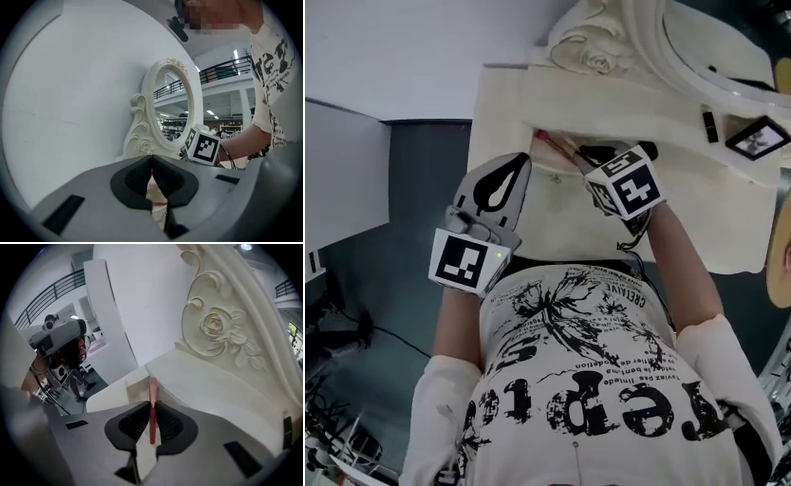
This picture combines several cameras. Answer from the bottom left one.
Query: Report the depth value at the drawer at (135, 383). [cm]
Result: The drawer at (135, 383) sits about 19.5 centimetres away.
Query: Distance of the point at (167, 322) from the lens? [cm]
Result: 28.0 centimetres.
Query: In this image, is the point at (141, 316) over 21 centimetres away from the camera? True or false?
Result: true
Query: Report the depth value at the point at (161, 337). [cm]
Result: Looks like 37.3 centimetres.
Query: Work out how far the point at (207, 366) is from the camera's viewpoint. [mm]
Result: Looks like 159 millimetres.
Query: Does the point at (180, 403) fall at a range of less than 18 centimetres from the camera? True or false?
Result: true
